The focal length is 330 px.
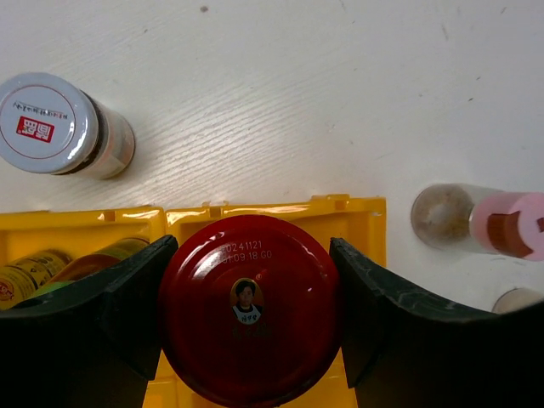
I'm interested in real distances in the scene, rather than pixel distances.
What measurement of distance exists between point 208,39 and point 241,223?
252mm

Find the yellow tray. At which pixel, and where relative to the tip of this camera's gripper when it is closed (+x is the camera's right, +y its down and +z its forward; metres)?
(280, 206), offset (0.016, -0.017, 0.087)

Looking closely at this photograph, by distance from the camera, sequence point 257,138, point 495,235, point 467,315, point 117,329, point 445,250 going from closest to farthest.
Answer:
point 467,315, point 117,329, point 495,235, point 257,138, point 445,250

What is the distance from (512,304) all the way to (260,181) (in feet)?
0.912

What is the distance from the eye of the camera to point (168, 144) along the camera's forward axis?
30.0cm

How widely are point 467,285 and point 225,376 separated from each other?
1.039 ft

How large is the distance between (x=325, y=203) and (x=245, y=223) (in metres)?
0.141

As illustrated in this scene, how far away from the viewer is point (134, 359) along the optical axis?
99 mm

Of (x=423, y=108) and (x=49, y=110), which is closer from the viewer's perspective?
(x=49, y=110)

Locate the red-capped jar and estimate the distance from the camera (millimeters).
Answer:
(251, 327), 101 millimeters

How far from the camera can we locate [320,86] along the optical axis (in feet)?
1.017

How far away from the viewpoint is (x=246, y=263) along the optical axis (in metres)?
0.103

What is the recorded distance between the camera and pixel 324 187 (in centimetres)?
31.5

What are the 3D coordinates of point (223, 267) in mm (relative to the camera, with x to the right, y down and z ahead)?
(-13, 19, 103)

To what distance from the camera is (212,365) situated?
0.324 feet

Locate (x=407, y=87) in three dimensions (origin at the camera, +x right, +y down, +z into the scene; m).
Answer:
(0.136, -0.115, 0.317)

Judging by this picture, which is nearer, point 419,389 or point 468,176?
point 419,389

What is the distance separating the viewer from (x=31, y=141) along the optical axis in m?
0.200

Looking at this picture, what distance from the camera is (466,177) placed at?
326 millimetres
